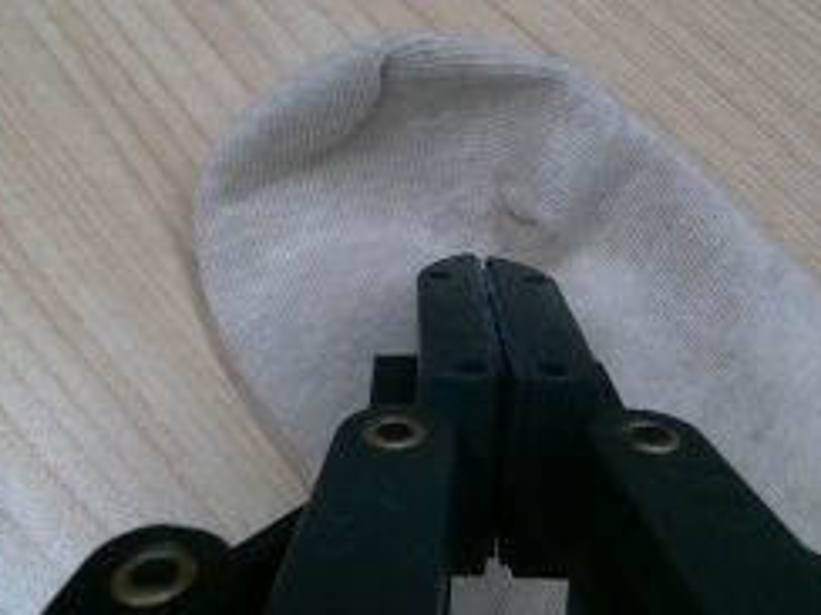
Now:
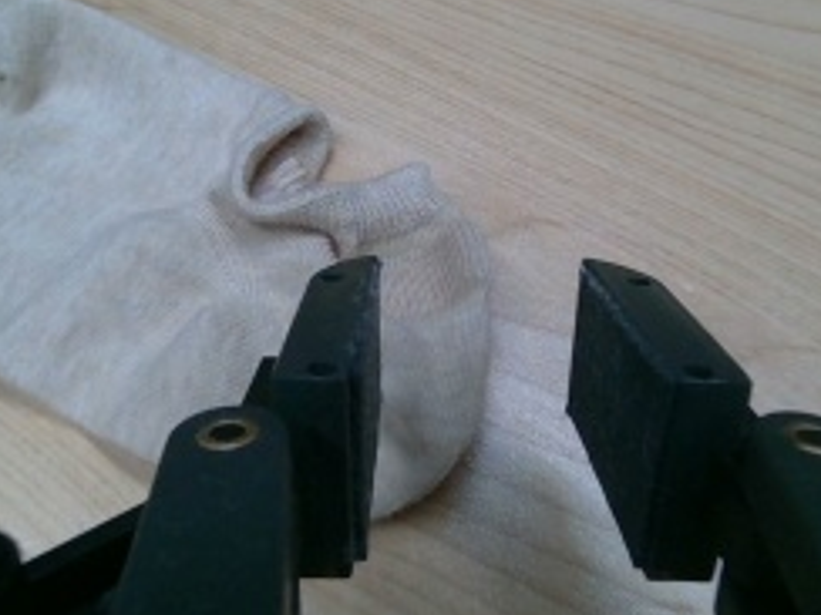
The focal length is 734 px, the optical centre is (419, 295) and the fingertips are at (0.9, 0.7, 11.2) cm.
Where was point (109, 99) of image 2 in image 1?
[666, 298]
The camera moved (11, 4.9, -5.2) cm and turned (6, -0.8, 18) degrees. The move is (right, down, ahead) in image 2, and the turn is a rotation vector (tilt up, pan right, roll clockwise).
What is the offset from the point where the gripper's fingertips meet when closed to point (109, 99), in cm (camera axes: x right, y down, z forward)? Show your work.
Match in image 1: (666, 298)
Lens distortion: small
Corrected for the turn = (666, 298) rotated by (-6, 0.8, -18) degrees = (678, 295)
Shift in x = 678 - 109 = 569 px
Pixels from centre = 678 - 419 = 259 px
Depth = (focal length · move right - pixels from centre · move ahead) / shift = (734 · 11 - 259 · (-5.2)) / 569 = (8074 - (-1346.8)) / 569 = 9420.8 / 569 = 16.6 cm
Right of the camera = (x - centre x) · depth / focal length = (109 - 419) · 16.6 / 734 = -7.0 cm
Down from the camera = (y - centre y) · depth / focal length = (99 - 295) · 16.6 / 734 = -4.4 cm
From the fingertips = (right, down, depth) - fingertips = (-7.0, -4.4, 16.6) - (0.9, 0.7, 11.2) = (-7.9, -5.1, 5.4) cm
Between the fingers? no
